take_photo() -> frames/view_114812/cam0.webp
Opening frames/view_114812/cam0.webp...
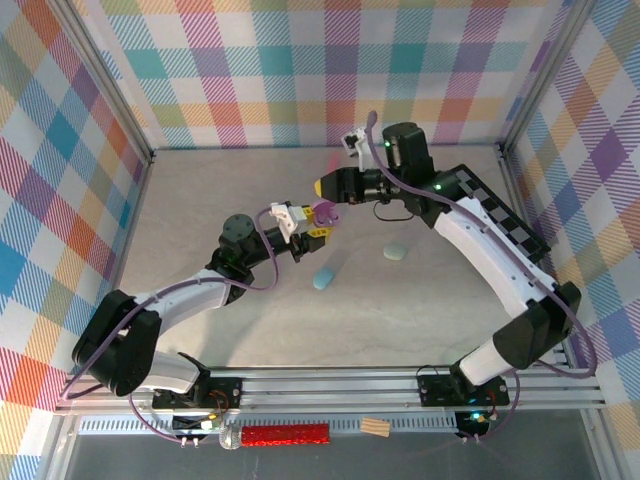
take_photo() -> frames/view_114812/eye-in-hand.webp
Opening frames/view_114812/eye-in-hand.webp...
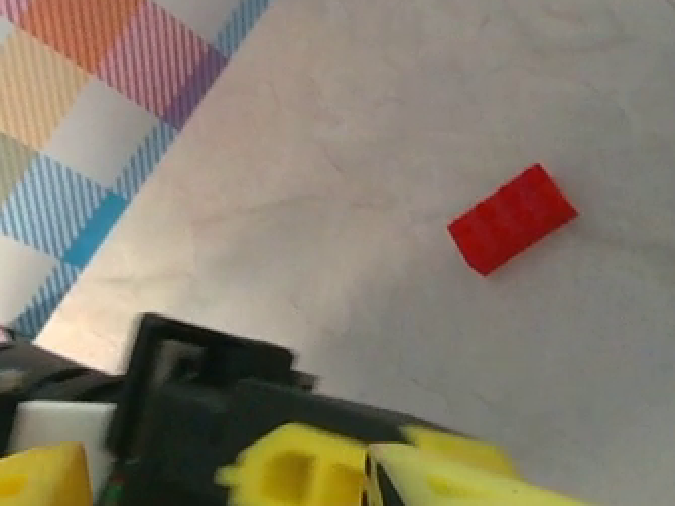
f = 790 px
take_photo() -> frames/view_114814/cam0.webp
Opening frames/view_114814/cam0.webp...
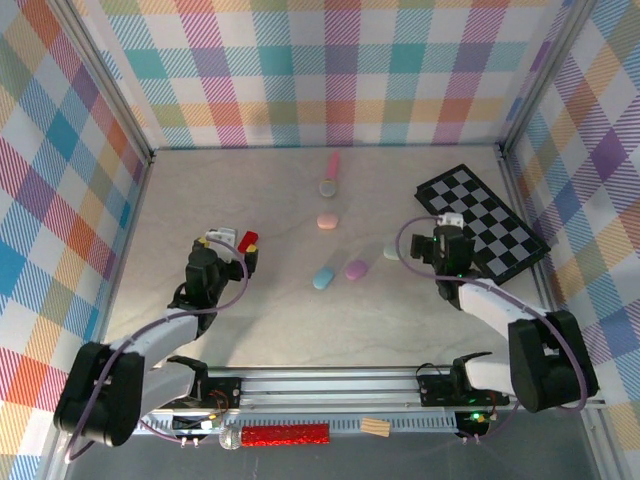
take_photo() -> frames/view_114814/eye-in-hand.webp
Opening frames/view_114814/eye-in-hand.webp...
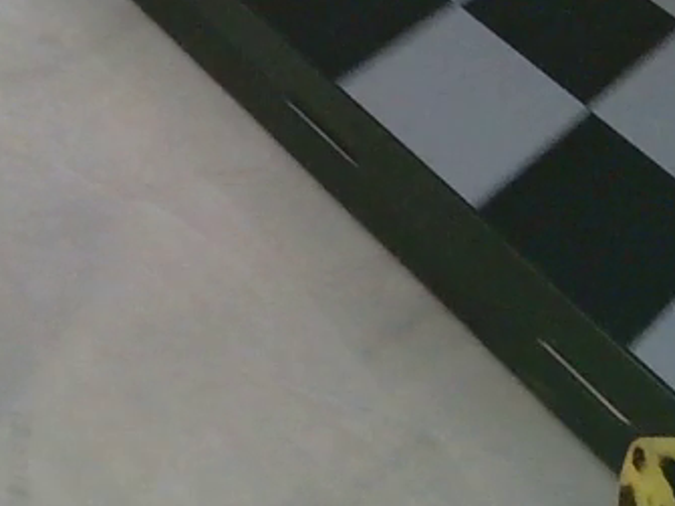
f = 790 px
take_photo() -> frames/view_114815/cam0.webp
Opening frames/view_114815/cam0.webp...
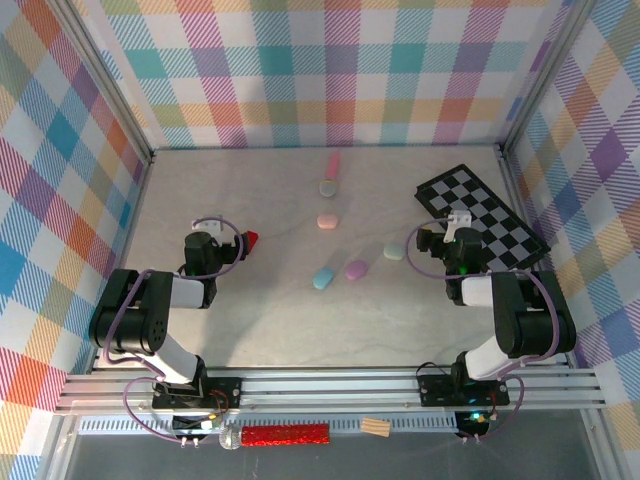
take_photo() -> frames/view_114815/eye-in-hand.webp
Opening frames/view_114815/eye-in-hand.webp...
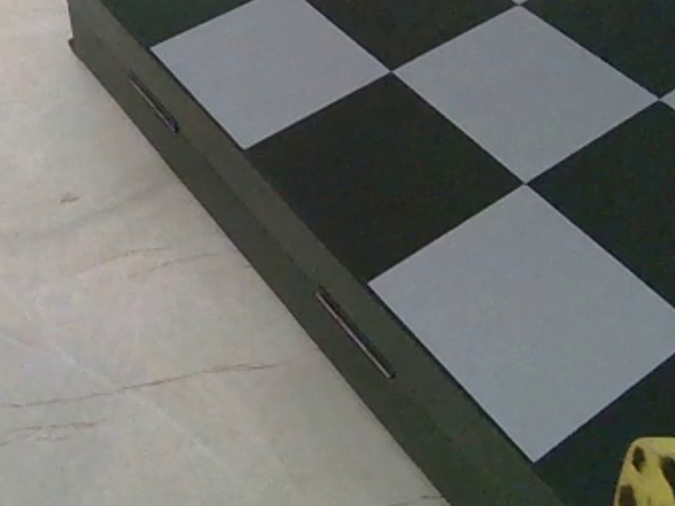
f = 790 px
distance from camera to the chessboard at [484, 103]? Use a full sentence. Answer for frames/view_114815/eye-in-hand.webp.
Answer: The camera sees the chessboard at [484, 103] at a depth of 176 millimetres.
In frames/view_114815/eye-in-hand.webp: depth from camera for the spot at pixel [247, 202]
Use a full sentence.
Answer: From where the picture was taken, the spot at pixel [247, 202] is about 175 millimetres away.
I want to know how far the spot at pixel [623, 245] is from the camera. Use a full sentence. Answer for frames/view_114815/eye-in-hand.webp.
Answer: Along the camera's viewing axis, the spot at pixel [623, 245] is 156 millimetres out.
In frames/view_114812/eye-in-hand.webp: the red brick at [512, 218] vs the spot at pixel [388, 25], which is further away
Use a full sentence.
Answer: Between the spot at pixel [388, 25] and the red brick at [512, 218], the one that lies farther from the camera is the spot at pixel [388, 25].
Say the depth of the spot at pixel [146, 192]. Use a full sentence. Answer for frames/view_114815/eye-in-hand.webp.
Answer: The camera sees the spot at pixel [146, 192] at a depth of 207 millimetres.
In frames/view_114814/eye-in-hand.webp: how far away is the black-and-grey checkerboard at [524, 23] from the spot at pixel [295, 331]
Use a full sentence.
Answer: Measured point to point, the spot at pixel [295, 331] and the black-and-grey checkerboard at [524, 23] are 93 millimetres apart.
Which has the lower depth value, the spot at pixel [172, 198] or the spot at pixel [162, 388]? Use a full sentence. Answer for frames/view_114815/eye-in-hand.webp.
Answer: The nearer to the camera, of the spot at pixel [172, 198] and the spot at pixel [162, 388], is the spot at pixel [162, 388].
